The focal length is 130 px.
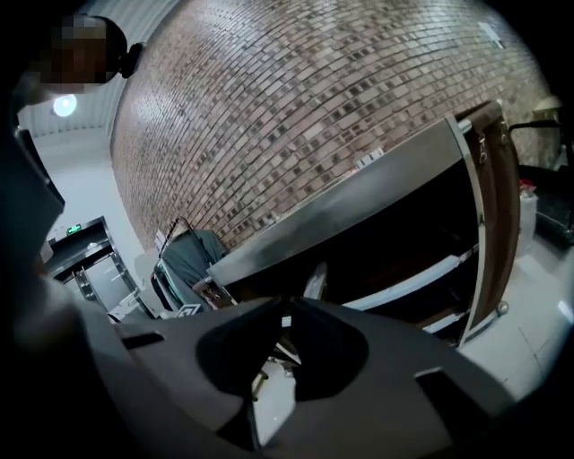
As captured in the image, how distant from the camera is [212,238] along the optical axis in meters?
1.012

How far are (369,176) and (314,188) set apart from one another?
52.8 centimetres

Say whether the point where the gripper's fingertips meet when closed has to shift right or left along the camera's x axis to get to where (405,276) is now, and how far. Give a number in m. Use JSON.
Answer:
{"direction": "right", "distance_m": 0.340}

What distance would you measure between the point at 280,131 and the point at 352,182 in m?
0.641

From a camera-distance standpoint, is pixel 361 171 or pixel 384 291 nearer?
pixel 361 171

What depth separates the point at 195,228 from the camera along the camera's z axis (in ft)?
3.645

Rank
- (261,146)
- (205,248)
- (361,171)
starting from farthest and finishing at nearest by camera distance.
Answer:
(205,248), (261,146), (361,171)

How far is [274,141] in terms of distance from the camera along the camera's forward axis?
66.9cm

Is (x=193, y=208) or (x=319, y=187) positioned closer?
(x=319, y=187)

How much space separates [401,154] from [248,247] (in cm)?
35.6

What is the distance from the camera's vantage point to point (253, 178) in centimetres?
78.4

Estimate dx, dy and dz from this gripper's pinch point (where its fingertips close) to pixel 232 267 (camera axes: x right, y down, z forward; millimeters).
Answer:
(-149, 61, 253)

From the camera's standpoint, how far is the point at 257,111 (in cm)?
62.6

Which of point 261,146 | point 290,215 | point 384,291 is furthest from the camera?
point 261,146

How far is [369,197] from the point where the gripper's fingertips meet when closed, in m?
0.202

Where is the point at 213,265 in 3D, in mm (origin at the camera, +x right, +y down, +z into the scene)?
(-232, 120, 387)

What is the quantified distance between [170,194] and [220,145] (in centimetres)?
81.4

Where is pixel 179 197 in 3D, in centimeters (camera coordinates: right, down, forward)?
(-100.6, -27.9, 105.3)

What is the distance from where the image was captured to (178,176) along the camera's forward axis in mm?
969

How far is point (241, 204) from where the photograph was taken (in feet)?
2.862

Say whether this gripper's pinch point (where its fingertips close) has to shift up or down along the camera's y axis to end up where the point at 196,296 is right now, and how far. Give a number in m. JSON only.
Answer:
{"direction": "down", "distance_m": 0.383}

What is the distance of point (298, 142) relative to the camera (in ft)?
2.104

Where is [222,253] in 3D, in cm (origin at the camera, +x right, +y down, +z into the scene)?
(-52.6, 20.9, 102.7)

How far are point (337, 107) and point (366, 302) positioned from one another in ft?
2.728

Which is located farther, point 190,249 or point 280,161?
point 190,249

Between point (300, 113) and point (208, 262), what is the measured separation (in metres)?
1.088

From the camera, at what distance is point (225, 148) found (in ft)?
2.498
